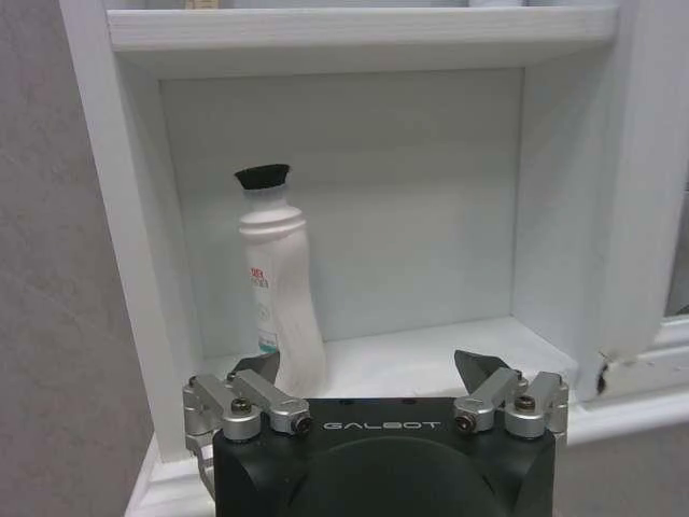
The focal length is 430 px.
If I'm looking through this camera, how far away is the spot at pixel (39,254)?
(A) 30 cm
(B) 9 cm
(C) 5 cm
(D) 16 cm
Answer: A
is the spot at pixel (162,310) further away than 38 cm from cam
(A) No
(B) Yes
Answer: A
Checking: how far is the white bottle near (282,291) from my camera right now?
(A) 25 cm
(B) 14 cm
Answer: A
